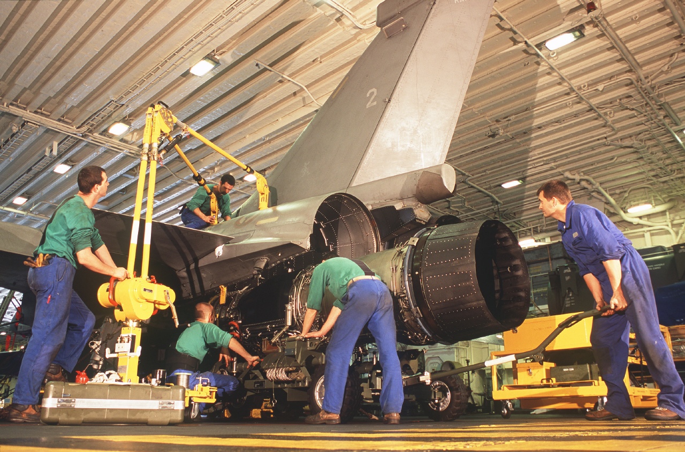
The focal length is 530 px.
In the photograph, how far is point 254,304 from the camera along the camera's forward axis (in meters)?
6.32

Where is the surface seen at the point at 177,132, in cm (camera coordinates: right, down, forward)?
(-315, -178, 1011)

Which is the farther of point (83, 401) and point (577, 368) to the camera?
point (577, 368)

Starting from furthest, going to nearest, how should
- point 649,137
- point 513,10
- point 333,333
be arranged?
point 649,137, point 513,10, point 333,333

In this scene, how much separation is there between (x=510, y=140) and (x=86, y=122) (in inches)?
322

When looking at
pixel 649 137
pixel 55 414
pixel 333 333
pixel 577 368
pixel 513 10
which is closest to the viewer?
pixel 55 414

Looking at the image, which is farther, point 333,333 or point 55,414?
point 333,333

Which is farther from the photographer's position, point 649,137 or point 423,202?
point 649,137

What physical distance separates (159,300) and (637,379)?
593cm

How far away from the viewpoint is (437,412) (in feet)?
18.0

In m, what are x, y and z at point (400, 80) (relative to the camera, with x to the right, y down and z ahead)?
(0.62, -1.55, 5.67)

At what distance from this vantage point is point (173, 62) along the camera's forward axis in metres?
8.17

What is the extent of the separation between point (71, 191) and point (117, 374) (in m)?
10.4

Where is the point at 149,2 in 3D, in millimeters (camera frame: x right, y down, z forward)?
(-2613, -3011, 7160)

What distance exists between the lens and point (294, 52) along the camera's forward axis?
27.8ft

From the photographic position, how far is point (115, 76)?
866 cm

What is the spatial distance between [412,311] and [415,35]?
3049mm

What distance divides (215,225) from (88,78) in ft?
12.7

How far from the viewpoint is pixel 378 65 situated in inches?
241

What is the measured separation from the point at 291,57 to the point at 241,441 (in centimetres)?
733

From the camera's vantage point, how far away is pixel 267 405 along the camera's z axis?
600cm

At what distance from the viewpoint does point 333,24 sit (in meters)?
7.83

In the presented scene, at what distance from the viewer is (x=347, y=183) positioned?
220 inches
